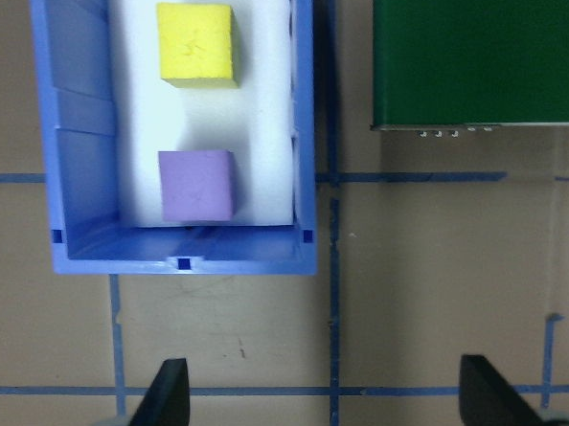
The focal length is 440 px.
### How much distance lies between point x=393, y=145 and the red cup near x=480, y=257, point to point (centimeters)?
not in frame

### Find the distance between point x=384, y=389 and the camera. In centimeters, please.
about 50 centimetres

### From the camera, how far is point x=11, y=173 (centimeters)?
about 47 centimetres

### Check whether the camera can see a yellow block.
yes

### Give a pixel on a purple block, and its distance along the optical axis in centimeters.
x=198, y=185, 38 centimetres

